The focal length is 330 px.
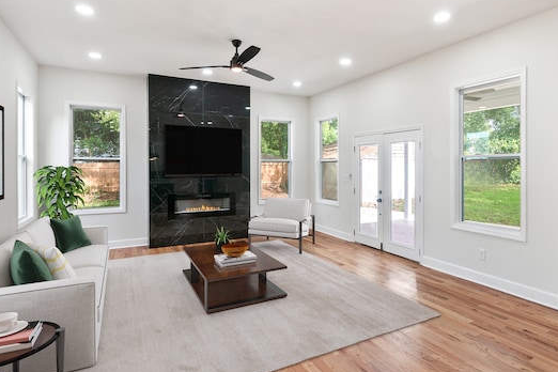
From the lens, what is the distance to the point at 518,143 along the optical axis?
3589 mm

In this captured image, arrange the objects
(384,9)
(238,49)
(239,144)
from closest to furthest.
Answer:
(384,9)
(238,49)
(239,144)

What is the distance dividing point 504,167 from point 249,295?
3.20 metres

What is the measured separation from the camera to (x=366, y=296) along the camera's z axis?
3.59m

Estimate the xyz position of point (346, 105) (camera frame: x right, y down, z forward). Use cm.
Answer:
(130, -154, 622)

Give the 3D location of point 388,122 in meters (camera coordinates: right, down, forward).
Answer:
(1.77, -1.03, 5.27)

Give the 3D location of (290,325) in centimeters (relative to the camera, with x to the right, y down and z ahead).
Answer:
(10, 122, 298)

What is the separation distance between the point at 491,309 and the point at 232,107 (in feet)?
16.7

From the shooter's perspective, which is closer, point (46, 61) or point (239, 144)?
point (46, 61)

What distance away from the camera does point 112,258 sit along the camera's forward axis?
17.0 feet

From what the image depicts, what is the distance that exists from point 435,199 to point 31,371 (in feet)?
14.6

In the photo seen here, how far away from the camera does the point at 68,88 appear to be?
17.6 ft

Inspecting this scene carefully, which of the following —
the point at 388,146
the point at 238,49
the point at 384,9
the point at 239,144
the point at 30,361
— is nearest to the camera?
the point at 30,361

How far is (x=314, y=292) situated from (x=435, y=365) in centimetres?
151

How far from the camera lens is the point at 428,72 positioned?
453 centimetres

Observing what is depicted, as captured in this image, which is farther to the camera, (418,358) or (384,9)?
(384,9)

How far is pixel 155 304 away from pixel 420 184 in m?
3.71

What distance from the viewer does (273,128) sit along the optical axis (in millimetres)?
7158

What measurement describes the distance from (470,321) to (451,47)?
10.8 feet

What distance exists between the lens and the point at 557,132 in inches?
125

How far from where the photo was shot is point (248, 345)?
267cm

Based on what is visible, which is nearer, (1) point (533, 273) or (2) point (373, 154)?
(1) point (533, 273)

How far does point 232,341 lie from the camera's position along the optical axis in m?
2.73
